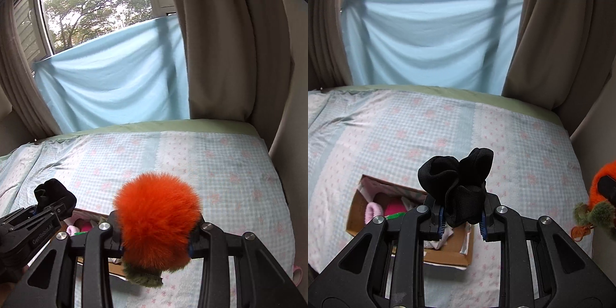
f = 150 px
Question: For this image, determine the depth of the bunched black sock at (460, 182). Use mm. A rough figure will do.
Answer: It's roughly 88 millimetres from the lens.

Question: Identify the one closer to the camera: the spot at (380, 205) or the blue checked quilt at (438, 132).
Answer: I'd say the spot at (380, 205).

Question: distance from camera to the open cardboard box at (448, 257) in mm? A rough figure will do.
Answer: I'd estimate 286 millimetres.

Question: When you look at this picture and think about how far things are from the camera, which would you say is nearer, the spot at (414, 223) or the pink sock roll at (373, 212)?
Answer: That would be the spot at (414, 223).

Question: Estimate the distance that separates the bunched black sock at (460, 182) and the pink sock roll at (373, 212). Use mm. A rough figure will do.
Answer: Around 377 millimetres.

Question: Of the spot at (480, 25) and the spot at (355, 166), which lies nearer to the camera?
Answer: It's the spot at (355, 166).

